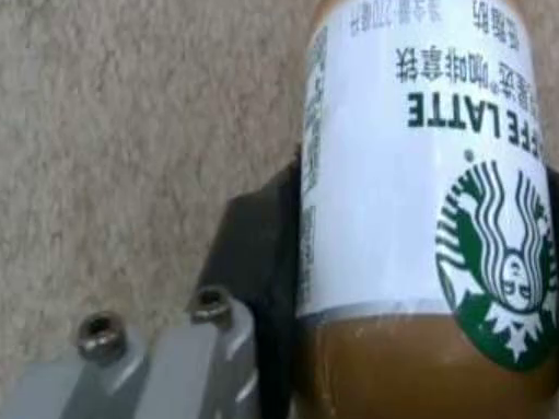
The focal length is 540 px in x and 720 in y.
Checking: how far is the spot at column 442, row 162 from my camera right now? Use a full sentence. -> The distance between the lens and the spot at column 442, row 162 is 9.0 centimeters.
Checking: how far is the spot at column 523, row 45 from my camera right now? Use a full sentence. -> The distance between the lens and the spot at column 523, row 45 is 10.5 centimeters.
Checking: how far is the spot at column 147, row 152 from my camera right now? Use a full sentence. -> The distance between the lens and the spot at column 147, row 152 is 15.9 centimeters.
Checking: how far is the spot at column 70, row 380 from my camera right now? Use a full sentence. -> The distance between the lens and the spot at column 70, row 380 is 7.7 centimeters.
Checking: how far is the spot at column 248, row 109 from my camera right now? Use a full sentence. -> The distance between the lens and the spot at column 248, row 109 is 15.5 centimeters.
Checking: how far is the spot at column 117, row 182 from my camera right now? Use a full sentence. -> The distance between the lens and the spot at column 117, row 182 is 15.8 centimeters.
